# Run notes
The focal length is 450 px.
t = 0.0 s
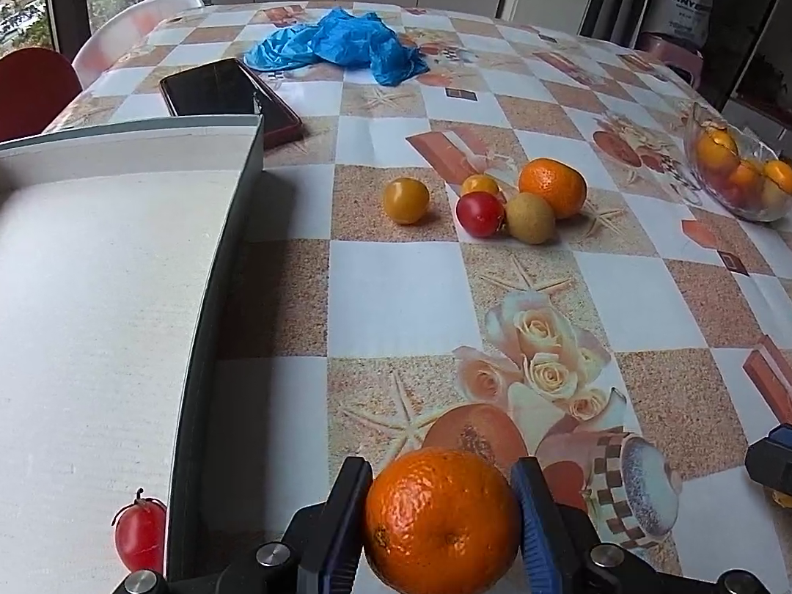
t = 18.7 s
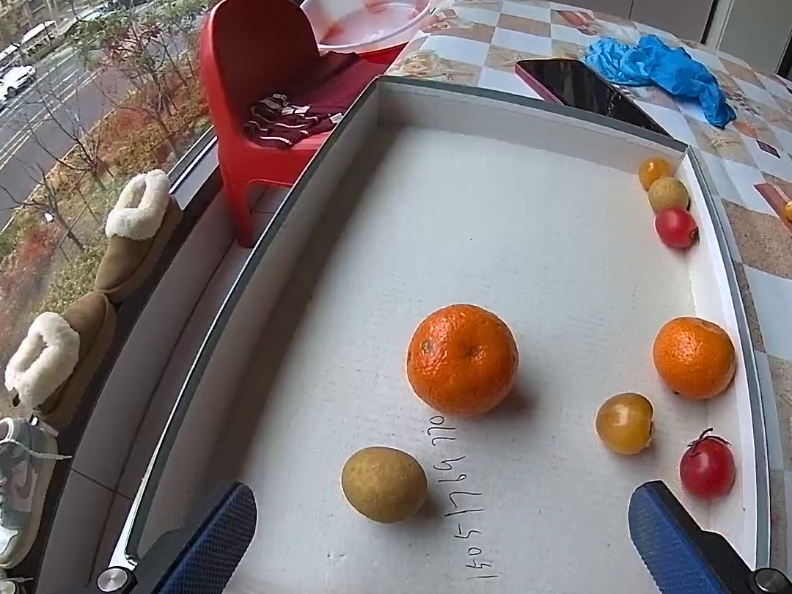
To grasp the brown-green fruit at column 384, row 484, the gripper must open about 27 mm.
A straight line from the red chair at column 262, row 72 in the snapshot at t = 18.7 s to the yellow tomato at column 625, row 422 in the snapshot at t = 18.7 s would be 907 mm long.
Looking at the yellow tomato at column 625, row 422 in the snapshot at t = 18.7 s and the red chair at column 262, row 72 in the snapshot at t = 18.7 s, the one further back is the red chair.
